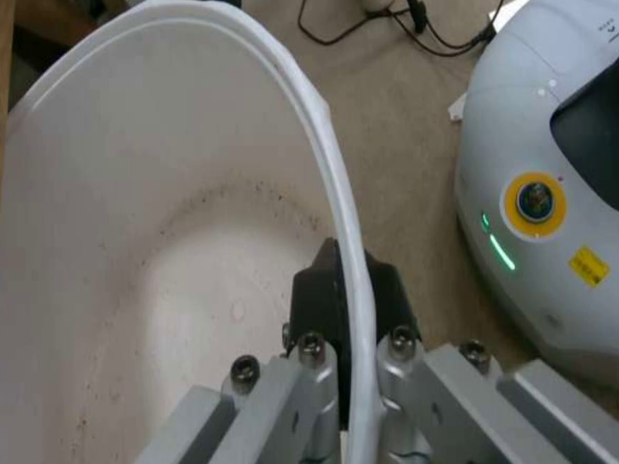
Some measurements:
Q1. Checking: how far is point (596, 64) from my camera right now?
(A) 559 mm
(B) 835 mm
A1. A

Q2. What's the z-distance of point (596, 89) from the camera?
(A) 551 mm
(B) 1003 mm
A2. A

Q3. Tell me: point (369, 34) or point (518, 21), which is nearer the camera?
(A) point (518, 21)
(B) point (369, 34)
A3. A

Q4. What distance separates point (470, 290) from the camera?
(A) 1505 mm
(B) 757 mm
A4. B

